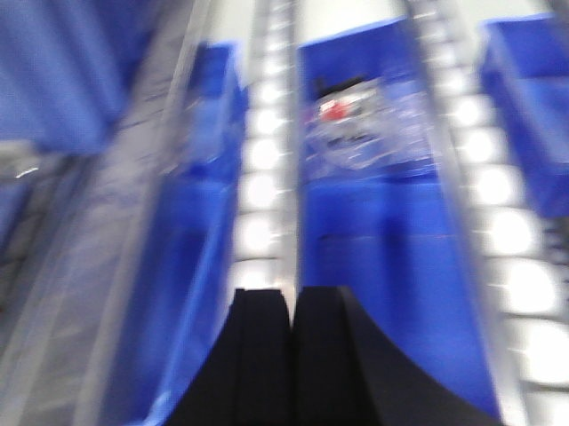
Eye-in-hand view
Report the point-to-point distance between the surface at x=373, y=205 and the surface at x=284, y=390. Reply in plain English. Just about 76.5 cm.
Report the point-to-point distance between the surface at x=276, y=250 and the surface at x=104, y=193. Reply in plain English. Just about 12.5 cm.
Report the point-to-point distance between the surface at x=421, y=378 and the surface at x=278, y=401. Reply in plain English. Just about 2.5 cm.
Give the depth of the surface at x=104, y=193 relative to the camera. Reply in plain English. 29.9 cm.
which one is more distant the surface at x=373, y=205 or the surface at x=421, y=378
Reply in plain English. My answer is the surface at x=373, y=205.
I want to know how far the surface at x=284, y=390 is from the camera. Reply in plain English. The camera is 8.0 cm from the surface at x=284, y=390.
Does the camera see the surface at x=400, y=378 at a greater distance than the surface at x=276, y=250? No
